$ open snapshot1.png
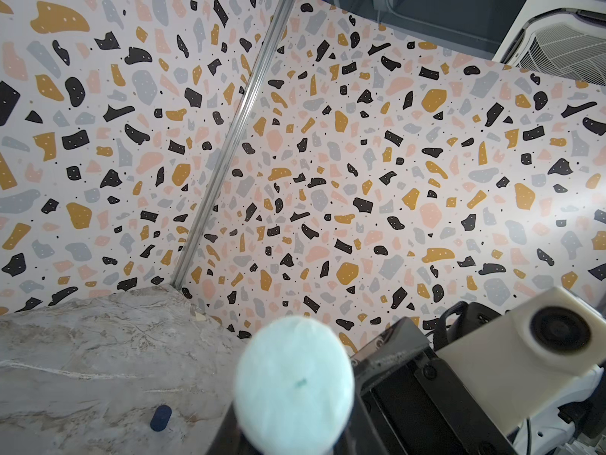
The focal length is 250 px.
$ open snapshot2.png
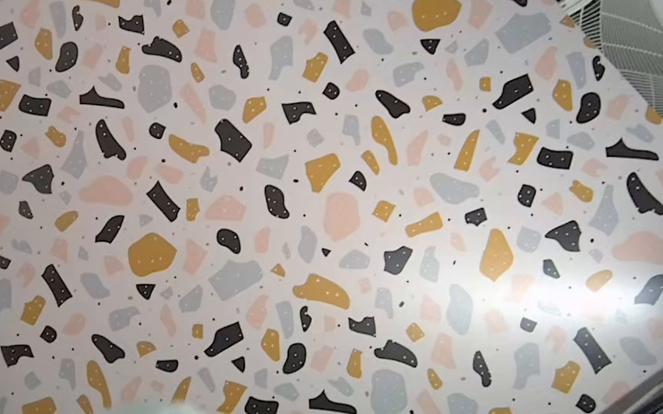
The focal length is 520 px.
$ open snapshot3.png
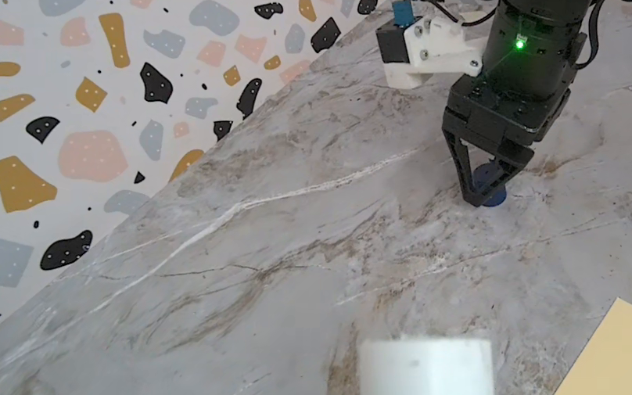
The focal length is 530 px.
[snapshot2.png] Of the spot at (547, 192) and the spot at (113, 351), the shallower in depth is the spot at (113, 351).
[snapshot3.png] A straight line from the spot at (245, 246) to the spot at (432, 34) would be 236 mm long.
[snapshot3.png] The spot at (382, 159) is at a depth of 508 mm.
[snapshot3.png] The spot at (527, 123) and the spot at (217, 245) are 299 mm apart.
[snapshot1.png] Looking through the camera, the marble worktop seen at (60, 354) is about 430 mm away.
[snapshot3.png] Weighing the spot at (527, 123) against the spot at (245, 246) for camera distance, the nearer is the spot at (527, 123).
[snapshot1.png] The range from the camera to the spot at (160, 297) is 712 mm.
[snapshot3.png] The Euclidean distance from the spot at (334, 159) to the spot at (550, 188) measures 218 mm.
